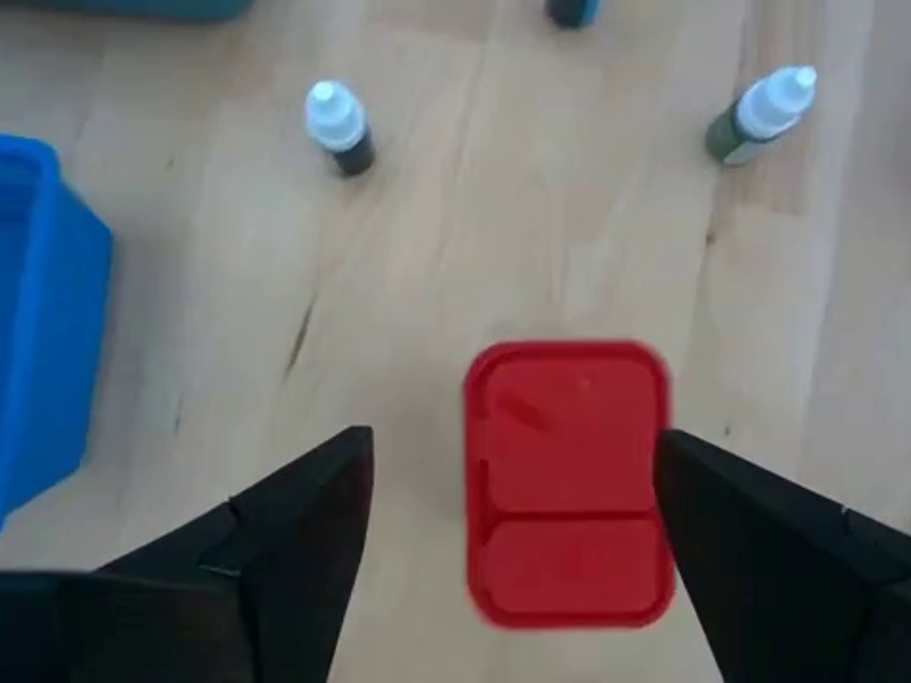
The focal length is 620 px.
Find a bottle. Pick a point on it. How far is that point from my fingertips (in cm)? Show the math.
Where the fingertips would meet: at (512, 455), depth ≈ 11.0 cm
Bottle: at (767, 110), depth ≈ 18.9 cm
Ahead = object depth − fingertip depth = 18.9 − 11.0 = 7.9 cm
Right of the fingertips ≈ 8.7 cm
Down from the fingertips ≈ -9.2 cm
Total distance = √(ahead² + right² + down²) = √(7.9² + 8.7² + (-9.2)²) = 14.9 cm
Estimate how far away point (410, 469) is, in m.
0.22
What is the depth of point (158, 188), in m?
0.23
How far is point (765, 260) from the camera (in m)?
0.22
